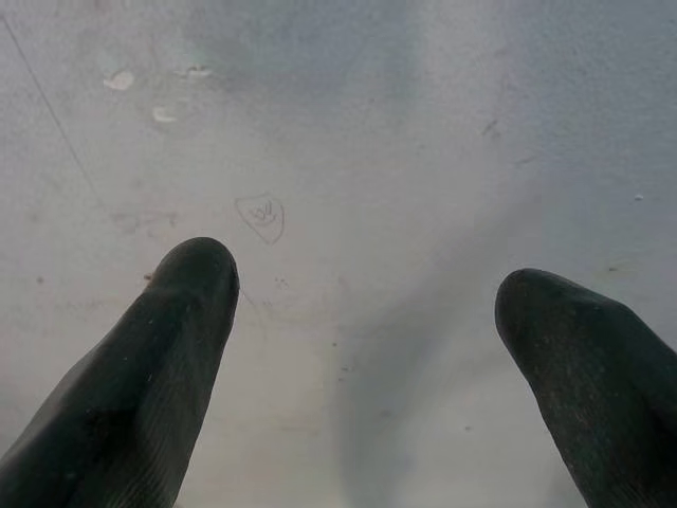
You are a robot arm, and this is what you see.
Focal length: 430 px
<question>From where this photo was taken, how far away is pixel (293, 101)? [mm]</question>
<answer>I'd estimate 240 mm.</answer>
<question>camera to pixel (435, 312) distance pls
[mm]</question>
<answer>Roughly 351 mm.</answer>
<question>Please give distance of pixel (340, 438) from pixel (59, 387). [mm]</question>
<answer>About 489 mm, straight-line.</answer>
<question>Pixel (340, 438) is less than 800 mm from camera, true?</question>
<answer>yes</answer>
